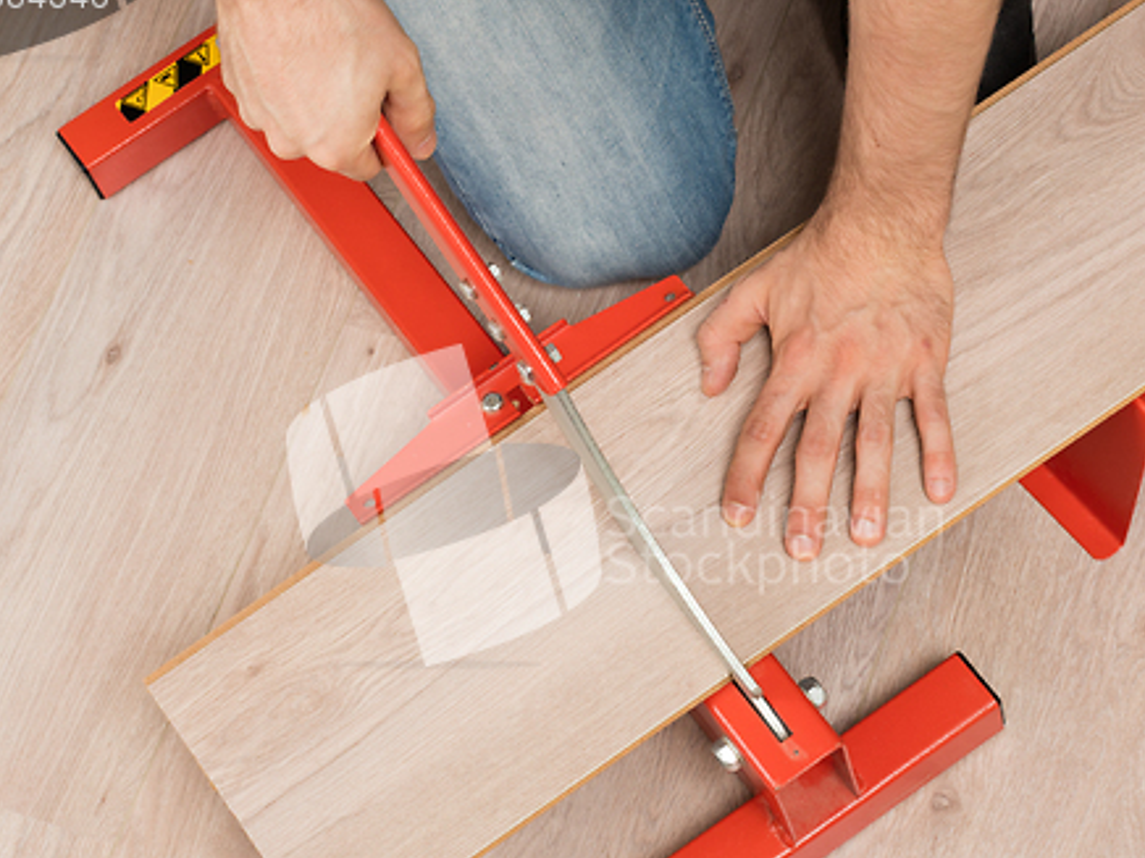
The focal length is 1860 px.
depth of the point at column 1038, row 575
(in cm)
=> 115.5 cm.
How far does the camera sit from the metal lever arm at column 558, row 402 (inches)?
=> 37.0 in.
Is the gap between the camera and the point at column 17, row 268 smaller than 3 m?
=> Yes.
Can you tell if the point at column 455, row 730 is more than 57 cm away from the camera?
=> Yes.
